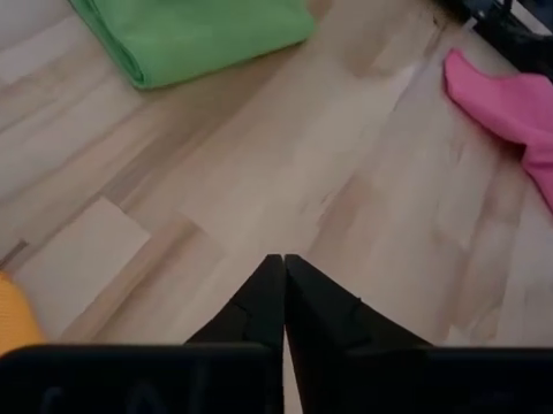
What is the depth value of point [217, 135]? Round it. About 28 centimetres.
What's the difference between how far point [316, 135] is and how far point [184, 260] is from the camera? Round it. About 9 centimetres.
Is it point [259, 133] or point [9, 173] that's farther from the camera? Point [259, 133].
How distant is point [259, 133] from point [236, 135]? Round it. About 2 centimetres.
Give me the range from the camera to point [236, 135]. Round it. About 29 centimetres.
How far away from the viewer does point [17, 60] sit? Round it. About 24 centimetres.
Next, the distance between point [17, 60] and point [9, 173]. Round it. About 8 centimetres.
